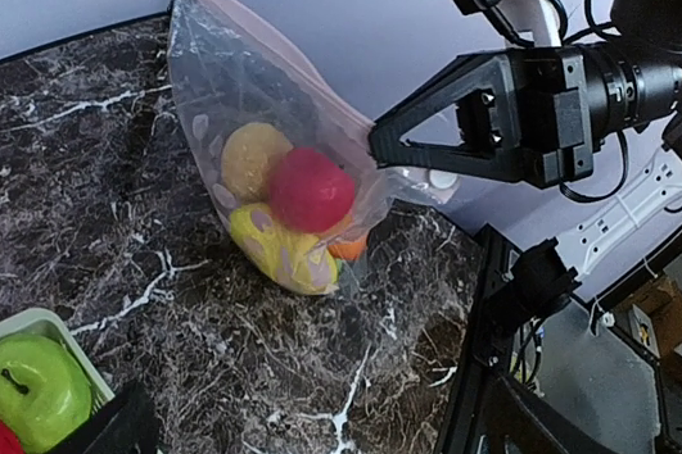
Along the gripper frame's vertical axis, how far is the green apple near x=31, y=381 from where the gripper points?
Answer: down: 10.2 centimeters
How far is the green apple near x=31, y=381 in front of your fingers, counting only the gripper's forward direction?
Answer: 7.0 centimeters
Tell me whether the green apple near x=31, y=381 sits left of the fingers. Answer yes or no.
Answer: yes
